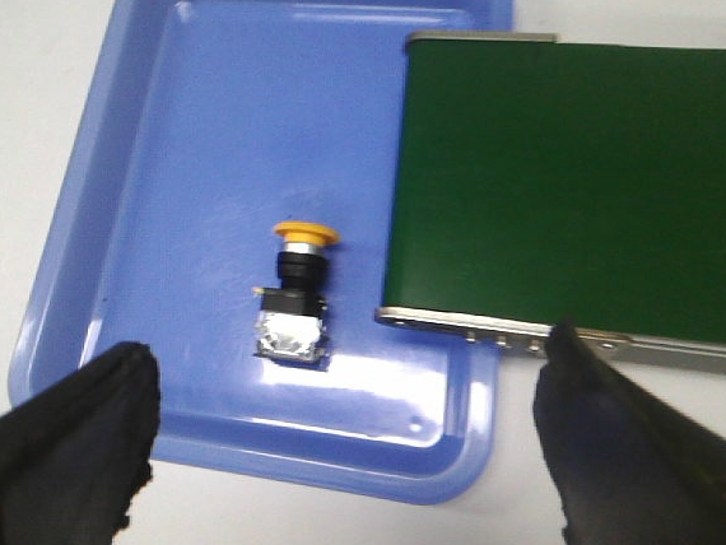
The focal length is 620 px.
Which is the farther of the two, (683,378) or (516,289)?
(683,378)

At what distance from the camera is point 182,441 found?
1.078ft

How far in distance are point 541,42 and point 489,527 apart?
0.251 meters

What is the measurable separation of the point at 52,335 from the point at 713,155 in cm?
36.1

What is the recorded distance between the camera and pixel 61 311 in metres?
0.366

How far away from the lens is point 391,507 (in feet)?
1.095

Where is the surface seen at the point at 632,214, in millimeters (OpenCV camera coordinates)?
(126, -27, 294)

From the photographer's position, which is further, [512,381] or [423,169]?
[512,381]

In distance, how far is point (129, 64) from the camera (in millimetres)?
406

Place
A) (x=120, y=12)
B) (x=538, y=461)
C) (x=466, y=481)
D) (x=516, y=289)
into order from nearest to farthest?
(x=516, y=289)
(x=466, y=481)
(x=538, y=461)
(x=120, y=12)

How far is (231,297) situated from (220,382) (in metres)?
0.050

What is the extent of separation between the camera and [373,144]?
0.389 m

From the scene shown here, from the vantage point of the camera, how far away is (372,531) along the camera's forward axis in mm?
332

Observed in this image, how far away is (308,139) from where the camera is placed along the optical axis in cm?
39.5

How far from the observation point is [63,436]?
79 mm

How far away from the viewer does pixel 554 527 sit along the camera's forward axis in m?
0.323

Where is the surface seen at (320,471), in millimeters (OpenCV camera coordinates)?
(-21, 100, 319)

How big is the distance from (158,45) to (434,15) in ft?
0.627

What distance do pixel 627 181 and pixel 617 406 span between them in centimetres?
23.7

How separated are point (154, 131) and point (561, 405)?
1.210 ft

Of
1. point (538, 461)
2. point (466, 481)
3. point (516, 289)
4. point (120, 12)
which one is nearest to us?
point (516, 289)

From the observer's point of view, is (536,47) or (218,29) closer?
(536,47)

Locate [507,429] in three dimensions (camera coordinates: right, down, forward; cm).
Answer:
(7.7, 8.3, 33.8)
